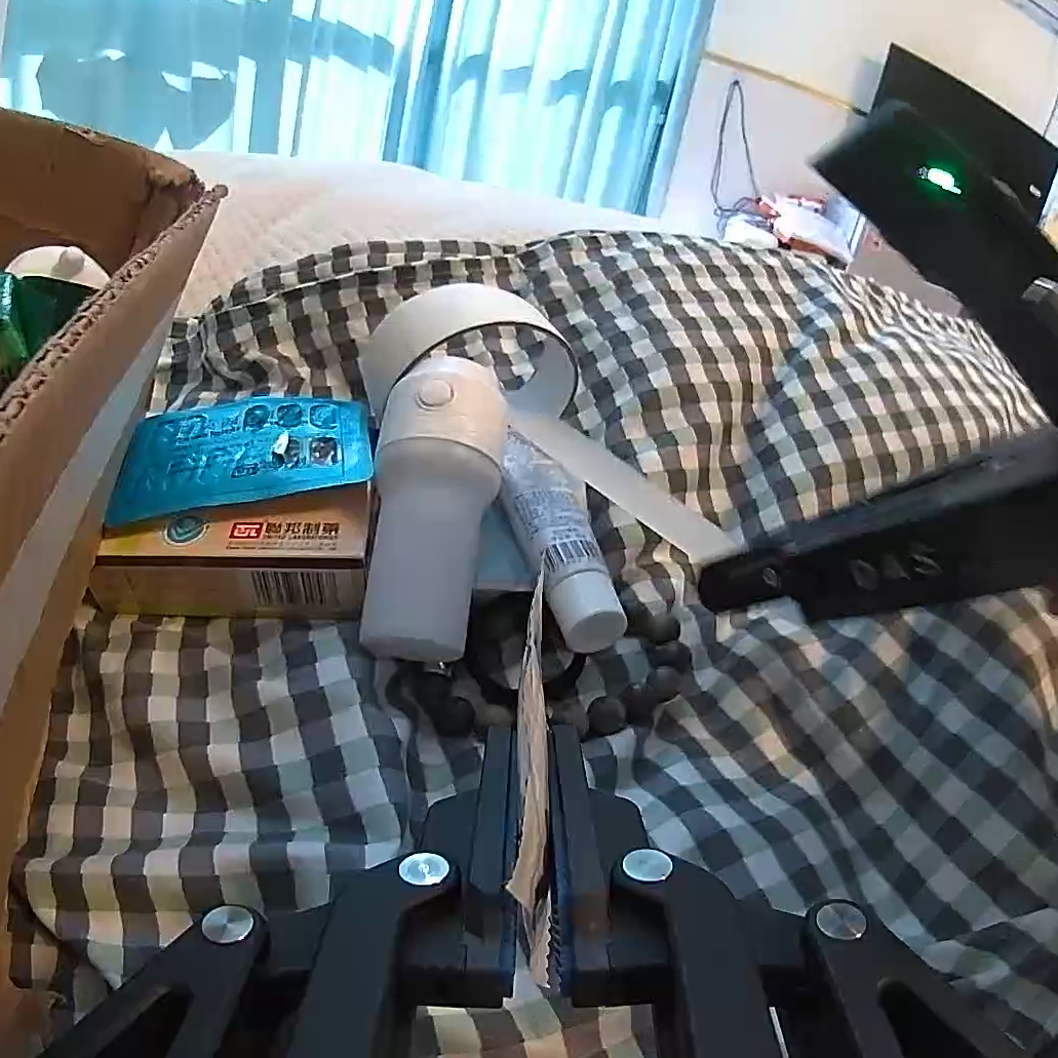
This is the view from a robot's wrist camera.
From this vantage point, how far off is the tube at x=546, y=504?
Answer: 21.4 centimeters.
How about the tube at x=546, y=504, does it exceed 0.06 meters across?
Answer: Nope.
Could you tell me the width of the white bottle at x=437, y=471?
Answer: 3.4 centimeters.
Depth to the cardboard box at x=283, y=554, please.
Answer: 19.9 centimeters.
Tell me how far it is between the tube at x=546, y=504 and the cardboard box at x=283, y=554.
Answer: 9.0 centimeters.
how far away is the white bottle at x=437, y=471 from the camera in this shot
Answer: 19.6 centimeters.
